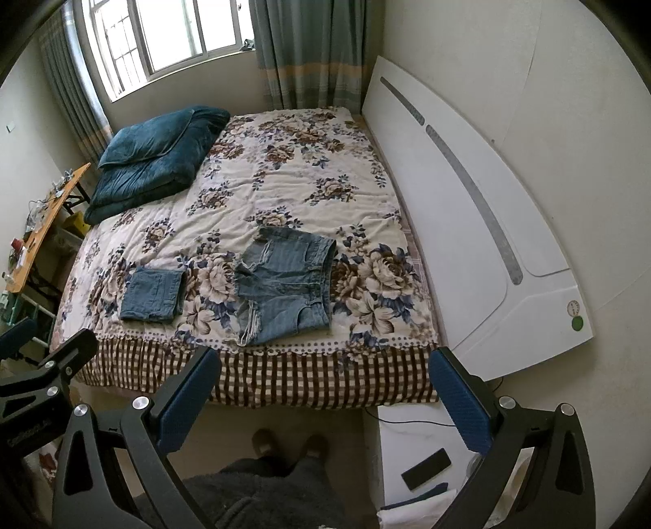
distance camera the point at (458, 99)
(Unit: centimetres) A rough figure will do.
Approximately 65 cm.

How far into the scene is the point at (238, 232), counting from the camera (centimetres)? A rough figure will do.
Depth: 95 cm.

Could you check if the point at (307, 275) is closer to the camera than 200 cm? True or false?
True

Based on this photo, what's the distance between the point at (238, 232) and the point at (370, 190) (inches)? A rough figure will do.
About 24 in.

